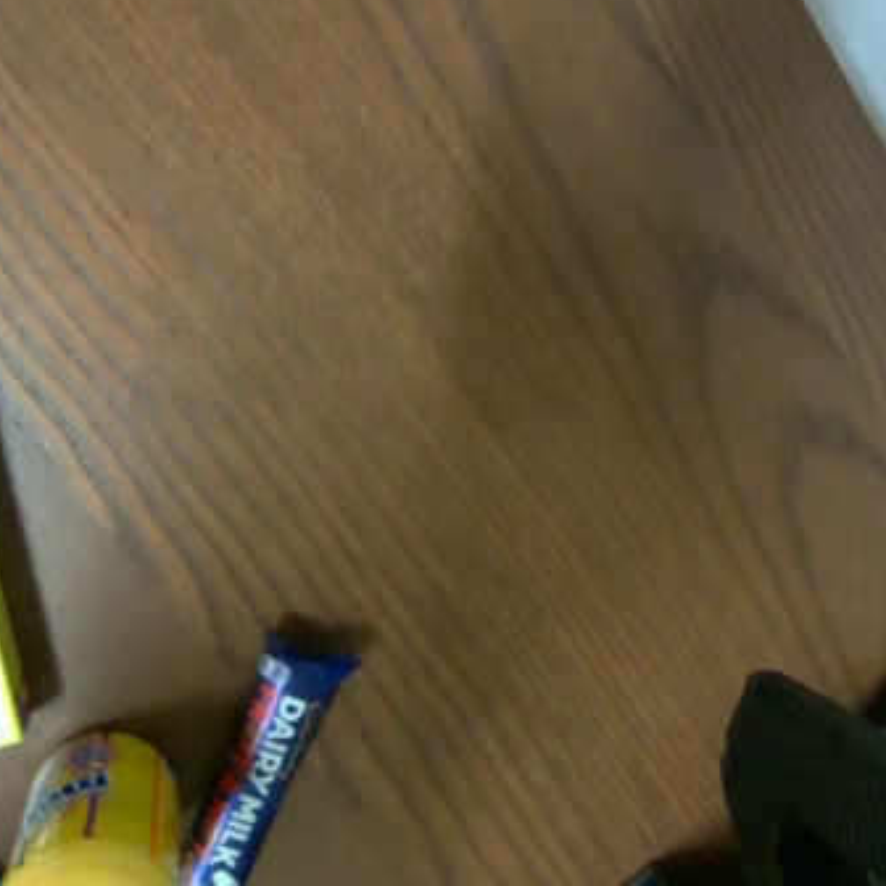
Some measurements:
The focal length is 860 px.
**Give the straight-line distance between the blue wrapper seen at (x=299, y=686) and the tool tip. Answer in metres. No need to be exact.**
0.24 m

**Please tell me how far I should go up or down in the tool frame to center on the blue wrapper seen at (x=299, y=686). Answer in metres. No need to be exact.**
0.17 m down

